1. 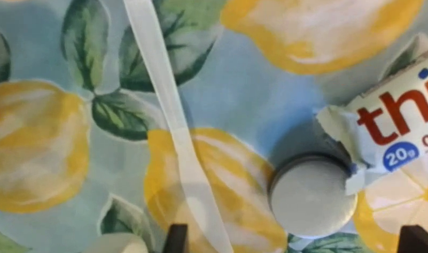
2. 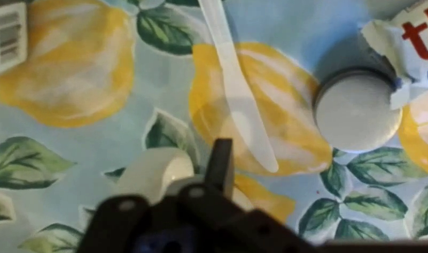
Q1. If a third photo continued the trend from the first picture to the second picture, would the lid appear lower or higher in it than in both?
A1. higher

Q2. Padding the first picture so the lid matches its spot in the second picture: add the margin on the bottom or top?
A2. bottom

